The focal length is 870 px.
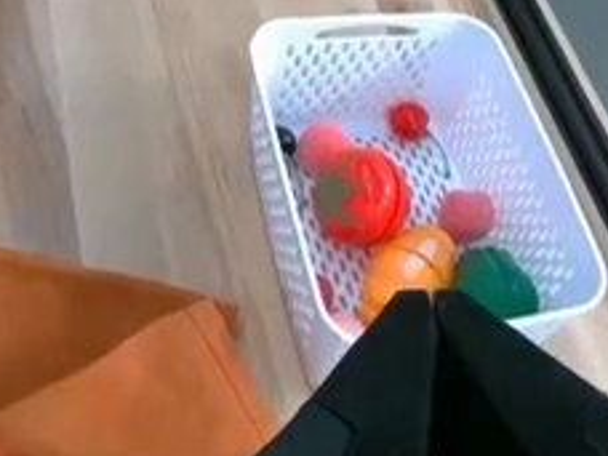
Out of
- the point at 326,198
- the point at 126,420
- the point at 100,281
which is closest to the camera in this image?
the point at 126,420

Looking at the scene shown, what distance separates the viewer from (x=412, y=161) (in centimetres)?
53.3

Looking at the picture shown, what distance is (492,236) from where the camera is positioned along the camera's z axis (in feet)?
1.609

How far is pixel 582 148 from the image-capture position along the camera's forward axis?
559 millimetres

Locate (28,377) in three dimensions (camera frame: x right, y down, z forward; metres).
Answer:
(-0.122, 0.066, 0.401)

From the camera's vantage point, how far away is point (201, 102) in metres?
0.536

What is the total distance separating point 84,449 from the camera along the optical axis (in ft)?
1.197

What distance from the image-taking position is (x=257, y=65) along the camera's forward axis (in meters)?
0.450

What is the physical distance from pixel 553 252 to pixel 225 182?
0.189 meters

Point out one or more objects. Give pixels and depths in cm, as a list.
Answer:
- tupperware (542, 161): 45.5 cm

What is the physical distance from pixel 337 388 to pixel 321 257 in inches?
16.12

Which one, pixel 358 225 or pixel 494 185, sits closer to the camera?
pixel 358 225

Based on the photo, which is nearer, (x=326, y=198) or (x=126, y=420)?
(x=126, y=420)

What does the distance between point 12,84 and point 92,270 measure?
145mm

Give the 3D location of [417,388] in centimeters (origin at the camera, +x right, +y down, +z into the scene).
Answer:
(1.0, 1.4, 7.8)

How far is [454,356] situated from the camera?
8.7cm

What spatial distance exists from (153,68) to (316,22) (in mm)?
124

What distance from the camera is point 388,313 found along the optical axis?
0.100m
